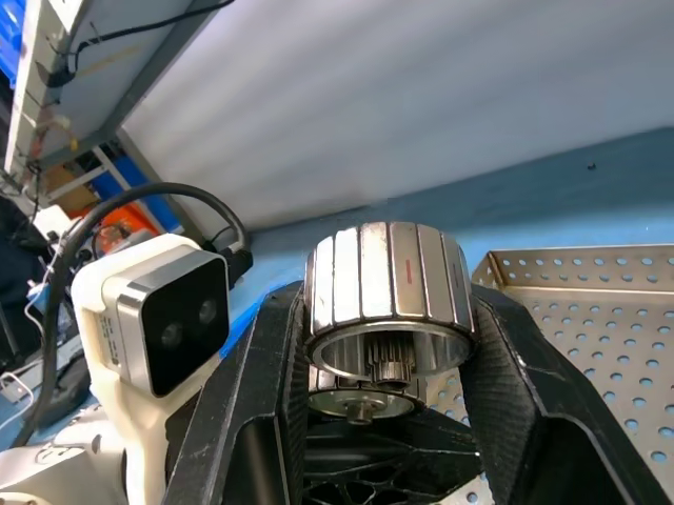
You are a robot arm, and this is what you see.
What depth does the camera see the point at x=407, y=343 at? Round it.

That's 9 cm.

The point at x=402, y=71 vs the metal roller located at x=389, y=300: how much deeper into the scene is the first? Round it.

Just about 49 cm.

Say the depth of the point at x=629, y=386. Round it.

24 cm from the camera.

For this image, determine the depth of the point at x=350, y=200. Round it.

The camera is 79 cm from the point at x=350, y=200.

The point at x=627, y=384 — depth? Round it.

Roughly 24 cm.

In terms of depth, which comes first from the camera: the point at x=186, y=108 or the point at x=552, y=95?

The point at x=552, y=95 is the nearer one.

